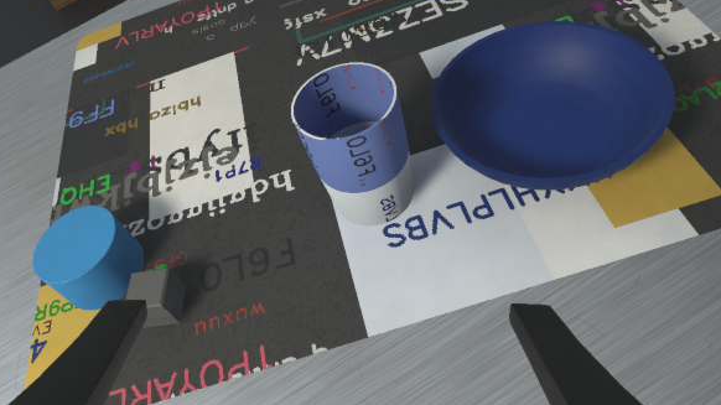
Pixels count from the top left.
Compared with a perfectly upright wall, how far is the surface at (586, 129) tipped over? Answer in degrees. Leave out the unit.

90

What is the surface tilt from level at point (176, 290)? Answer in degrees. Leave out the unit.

90

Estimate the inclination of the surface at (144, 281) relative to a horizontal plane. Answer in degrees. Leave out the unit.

0

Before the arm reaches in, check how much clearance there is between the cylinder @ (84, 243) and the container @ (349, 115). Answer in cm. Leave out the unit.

11.3

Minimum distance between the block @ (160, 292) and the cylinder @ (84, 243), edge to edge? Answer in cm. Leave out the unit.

1.3

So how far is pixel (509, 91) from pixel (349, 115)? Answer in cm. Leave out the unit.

9.7

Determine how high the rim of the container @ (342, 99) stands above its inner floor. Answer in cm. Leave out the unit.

6.7

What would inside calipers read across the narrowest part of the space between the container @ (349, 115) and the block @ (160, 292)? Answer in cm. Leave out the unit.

9.0

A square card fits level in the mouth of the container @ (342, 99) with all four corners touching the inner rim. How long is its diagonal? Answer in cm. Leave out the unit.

4.8

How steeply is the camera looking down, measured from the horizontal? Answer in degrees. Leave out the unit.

52

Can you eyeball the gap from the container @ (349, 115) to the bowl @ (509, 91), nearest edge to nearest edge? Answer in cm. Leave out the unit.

1.6

